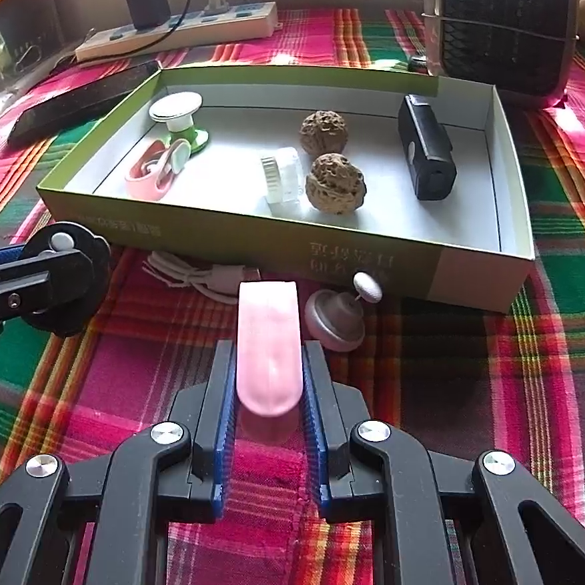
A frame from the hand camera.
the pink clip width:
1.7 cm
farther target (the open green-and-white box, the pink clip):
the open green-and-white box
